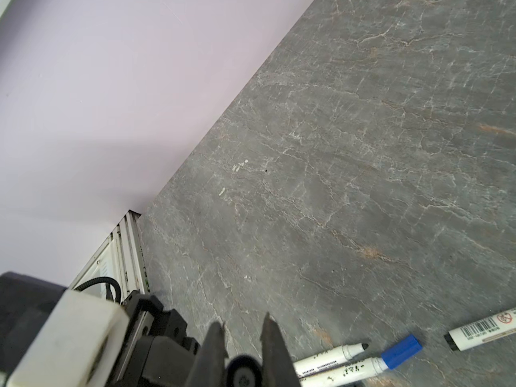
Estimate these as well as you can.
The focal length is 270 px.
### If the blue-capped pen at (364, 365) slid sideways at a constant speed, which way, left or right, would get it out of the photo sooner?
right

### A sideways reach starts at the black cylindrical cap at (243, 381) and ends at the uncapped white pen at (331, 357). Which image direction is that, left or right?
right

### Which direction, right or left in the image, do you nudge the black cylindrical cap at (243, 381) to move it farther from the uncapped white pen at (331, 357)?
left

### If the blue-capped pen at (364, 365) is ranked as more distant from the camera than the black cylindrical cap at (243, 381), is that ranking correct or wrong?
correct

